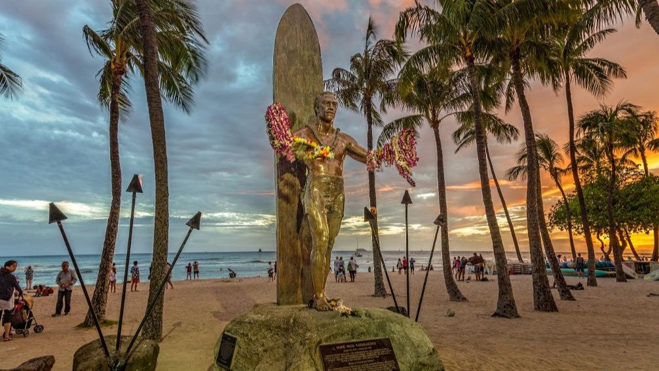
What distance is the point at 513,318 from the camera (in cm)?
998

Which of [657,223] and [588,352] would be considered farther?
[657,223]

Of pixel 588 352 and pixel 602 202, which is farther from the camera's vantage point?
pixel 602 202

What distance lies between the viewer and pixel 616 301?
1327 centimetres

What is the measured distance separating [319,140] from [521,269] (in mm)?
29199

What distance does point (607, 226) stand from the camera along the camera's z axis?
27547 millimetres

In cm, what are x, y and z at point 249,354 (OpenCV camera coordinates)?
(-81, 171, 357)

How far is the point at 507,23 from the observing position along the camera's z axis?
10.3 metres

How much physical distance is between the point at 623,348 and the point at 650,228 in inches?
1053

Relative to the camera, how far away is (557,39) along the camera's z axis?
14930mm

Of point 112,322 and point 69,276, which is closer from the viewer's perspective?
point 112,322

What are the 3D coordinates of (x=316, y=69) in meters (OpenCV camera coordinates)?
(-0.20, -1.72, 5.22)

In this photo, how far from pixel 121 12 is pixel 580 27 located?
600 inches

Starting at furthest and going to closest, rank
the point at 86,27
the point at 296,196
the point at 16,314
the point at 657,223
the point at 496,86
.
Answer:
the point at 657,223, the point at 496,86, the point at 86,27, the point at 16,314, the point at 296,196

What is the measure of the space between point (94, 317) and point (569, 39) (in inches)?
659

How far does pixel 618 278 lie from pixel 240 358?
24.1 meters

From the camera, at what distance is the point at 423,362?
3689 mm

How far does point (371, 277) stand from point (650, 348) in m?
22.4

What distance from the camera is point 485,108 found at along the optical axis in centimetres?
1780

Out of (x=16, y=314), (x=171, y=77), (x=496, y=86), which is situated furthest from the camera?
(x=496, y=86)

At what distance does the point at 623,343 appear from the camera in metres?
7.16

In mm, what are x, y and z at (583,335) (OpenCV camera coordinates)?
(5690, 3356, 7914)

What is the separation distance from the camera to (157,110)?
762 cm
